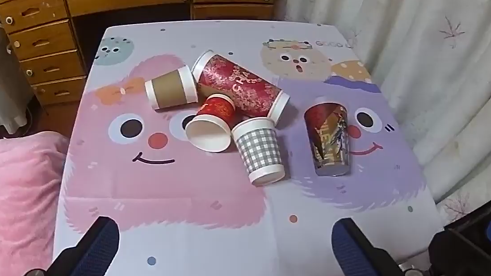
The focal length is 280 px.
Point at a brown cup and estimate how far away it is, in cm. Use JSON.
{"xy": [172, 88], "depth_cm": 47.2}
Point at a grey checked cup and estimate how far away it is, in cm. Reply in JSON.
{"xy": [259, 148], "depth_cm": 40.1}
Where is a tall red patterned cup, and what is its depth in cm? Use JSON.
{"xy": [241, 86], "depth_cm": 46.5}
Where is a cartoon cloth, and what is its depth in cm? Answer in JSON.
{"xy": [189, 249], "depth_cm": 36.4}
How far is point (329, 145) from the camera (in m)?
0.414
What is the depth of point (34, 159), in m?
0.551
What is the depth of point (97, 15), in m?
1.000
